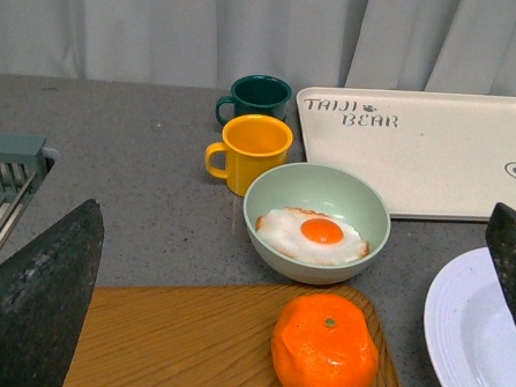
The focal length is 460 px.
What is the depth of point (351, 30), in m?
0.694
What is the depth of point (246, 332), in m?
0.370
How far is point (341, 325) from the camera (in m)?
0.314
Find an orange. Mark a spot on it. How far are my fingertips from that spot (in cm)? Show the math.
Where the fingertips would meet: at (295, 216), depth ≈ 10.2 cm
Orange: at (324, 347), depth ≈ 30.2 cm
Ahead = object depth − fingertip depth = 30.2 − 10.2 = 20.0 cm
Right of the fingertips ≈ 4.0 cm
Down from the fingertips ≈ 12.3 cm
Straight-line distance = √(ahead² + right² + down²) = √(20.0² + 4.0² + 12.3²) = 23.8 cm
